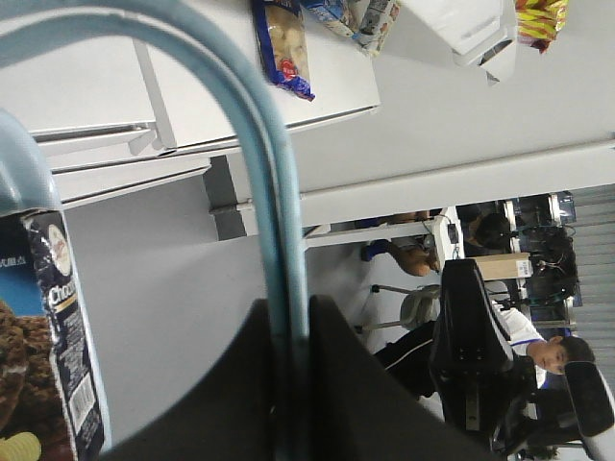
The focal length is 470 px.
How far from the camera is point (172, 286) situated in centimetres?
143.5

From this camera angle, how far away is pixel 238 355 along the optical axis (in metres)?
0.085

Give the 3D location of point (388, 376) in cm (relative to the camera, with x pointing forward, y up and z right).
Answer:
(7.9, -2.8, 1.5)

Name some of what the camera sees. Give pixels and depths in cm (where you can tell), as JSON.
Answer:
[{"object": "cookies", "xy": [53, 354], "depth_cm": 20.6}, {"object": "person", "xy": [538, 351]}]

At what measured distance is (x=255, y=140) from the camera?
0.293 ft

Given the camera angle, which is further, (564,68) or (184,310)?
(184,310)

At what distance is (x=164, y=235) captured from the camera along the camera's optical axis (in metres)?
1.430

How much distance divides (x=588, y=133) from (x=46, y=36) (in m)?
1.228

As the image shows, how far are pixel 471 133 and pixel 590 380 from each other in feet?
3.046

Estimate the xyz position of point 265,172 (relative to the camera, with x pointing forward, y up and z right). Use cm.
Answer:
(9.1, 0.7, -0.6)

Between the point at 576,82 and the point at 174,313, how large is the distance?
1221mm

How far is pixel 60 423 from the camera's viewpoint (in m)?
0.206

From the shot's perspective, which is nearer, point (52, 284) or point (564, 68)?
point (52, 284)

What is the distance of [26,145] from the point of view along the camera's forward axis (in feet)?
0.726

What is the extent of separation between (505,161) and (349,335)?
3.968 feet

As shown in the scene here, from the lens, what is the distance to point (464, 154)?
121.4 cm

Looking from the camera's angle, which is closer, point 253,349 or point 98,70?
point 253,349

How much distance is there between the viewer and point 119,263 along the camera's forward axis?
4.162 feet
